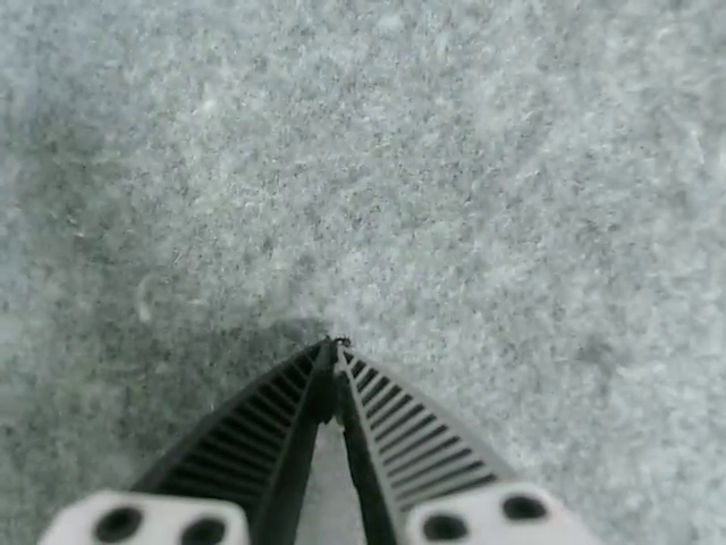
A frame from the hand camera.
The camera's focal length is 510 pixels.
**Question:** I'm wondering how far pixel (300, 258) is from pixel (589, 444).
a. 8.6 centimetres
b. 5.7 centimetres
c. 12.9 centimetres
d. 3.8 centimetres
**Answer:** a

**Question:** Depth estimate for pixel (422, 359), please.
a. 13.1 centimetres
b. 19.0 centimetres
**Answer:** a

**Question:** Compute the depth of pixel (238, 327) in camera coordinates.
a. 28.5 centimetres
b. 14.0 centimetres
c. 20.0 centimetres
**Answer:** b

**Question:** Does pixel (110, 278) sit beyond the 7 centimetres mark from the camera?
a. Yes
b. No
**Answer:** a

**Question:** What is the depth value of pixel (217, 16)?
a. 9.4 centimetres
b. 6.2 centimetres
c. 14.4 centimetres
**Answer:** c

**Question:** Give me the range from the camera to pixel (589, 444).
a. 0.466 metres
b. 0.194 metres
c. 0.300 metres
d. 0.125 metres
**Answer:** d

